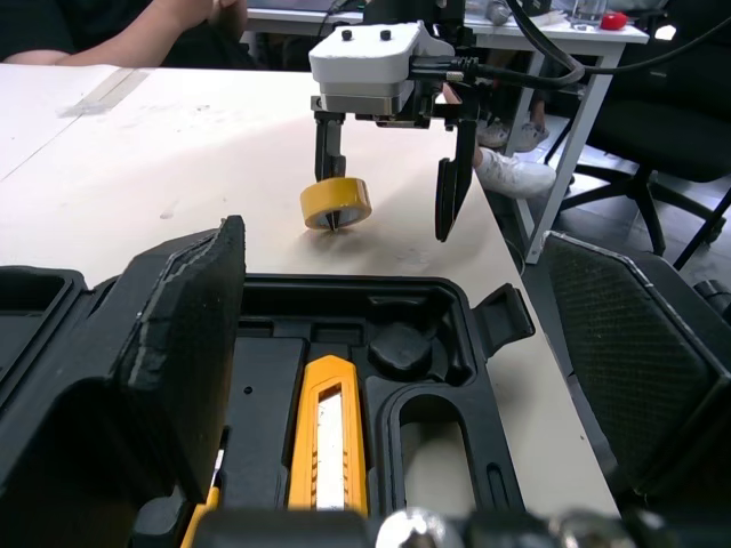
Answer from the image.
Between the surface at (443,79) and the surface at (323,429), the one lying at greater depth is the surface at (443,79).
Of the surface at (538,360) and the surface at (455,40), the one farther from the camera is the surface at (455,40).
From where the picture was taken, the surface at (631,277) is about 70 mm away.
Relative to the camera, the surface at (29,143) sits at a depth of 420 mm.
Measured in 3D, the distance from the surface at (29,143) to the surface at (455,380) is 452 mm.
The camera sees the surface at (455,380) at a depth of 200 mm.
